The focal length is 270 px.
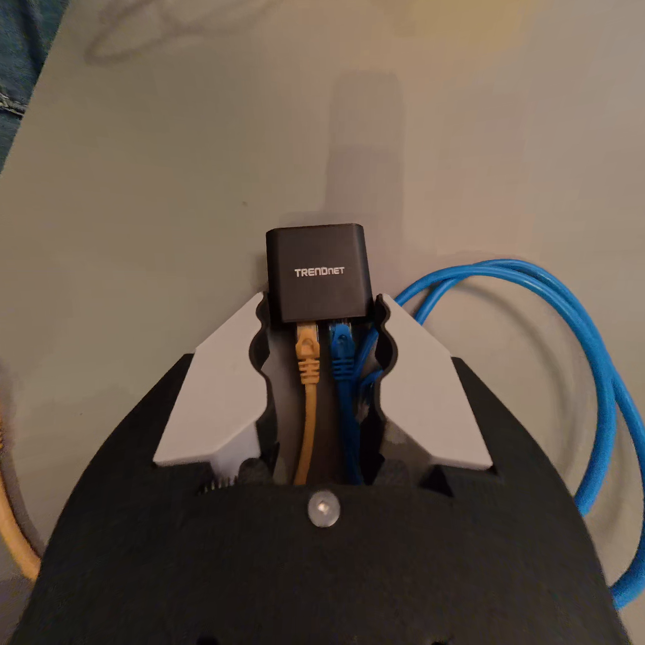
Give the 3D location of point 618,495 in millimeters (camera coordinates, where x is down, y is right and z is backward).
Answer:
(87, 149, -136)

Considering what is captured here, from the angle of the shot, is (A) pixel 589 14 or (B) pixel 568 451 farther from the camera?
(A) pixel 589 14

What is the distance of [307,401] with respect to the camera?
134mm

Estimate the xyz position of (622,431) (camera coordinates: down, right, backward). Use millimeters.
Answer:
(58, 158, -143)

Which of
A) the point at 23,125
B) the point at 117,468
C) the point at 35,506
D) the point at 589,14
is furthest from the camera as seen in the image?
the point at 589,14

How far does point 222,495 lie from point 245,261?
131 millimetres

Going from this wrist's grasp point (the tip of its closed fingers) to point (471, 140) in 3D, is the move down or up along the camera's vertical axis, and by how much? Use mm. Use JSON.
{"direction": "up", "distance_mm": 107}

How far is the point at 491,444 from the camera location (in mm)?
65

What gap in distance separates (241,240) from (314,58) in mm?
148

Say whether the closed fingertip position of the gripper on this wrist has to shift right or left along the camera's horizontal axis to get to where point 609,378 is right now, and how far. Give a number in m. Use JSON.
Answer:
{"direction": "right", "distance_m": 0.147}

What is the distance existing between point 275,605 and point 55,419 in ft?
0.533

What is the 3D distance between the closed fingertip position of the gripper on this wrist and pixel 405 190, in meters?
0.089

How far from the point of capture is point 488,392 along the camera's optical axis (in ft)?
0.259

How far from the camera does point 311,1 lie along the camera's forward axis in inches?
8.02

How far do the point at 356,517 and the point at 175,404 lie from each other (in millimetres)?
54

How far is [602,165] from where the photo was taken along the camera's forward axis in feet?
0.588

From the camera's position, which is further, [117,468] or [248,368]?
[248,368]

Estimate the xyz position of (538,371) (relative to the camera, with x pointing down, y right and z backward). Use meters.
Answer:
(0.027, 0.119, -0.149)

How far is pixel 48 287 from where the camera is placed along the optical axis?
0.152 meters

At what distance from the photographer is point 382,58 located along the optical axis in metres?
0.194

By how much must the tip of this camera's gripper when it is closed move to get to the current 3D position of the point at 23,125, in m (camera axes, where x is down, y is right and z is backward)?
(-0.111, -0.192, -0.021)

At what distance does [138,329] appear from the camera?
5.86 inches

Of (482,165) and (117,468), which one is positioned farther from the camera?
(482,165)

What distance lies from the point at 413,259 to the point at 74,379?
19.8 cm

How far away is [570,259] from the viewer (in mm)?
164

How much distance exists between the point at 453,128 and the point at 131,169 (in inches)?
8.32

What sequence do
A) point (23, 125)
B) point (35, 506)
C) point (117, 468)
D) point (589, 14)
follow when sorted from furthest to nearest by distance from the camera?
point (589, 14) → point (23, 125) → point (35, 506) → point (117, 468)
